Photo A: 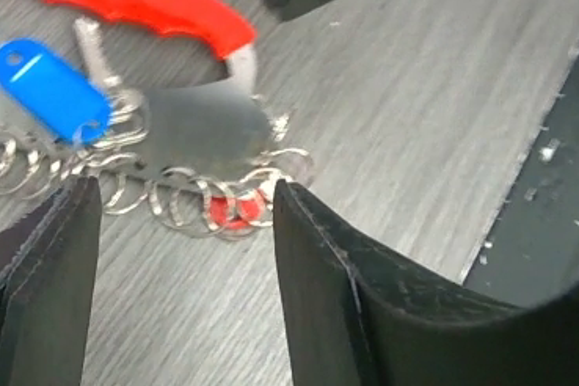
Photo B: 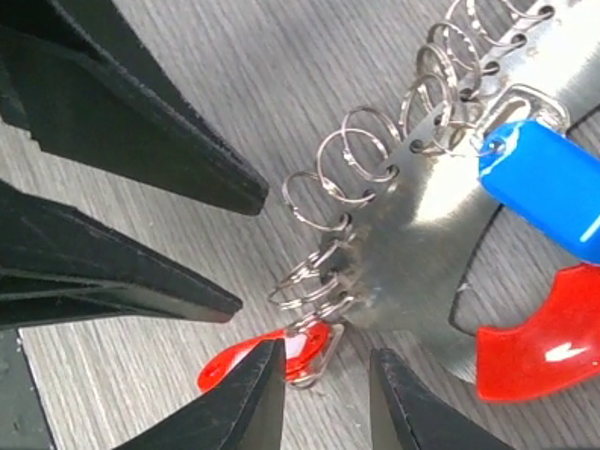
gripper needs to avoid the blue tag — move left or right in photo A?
right
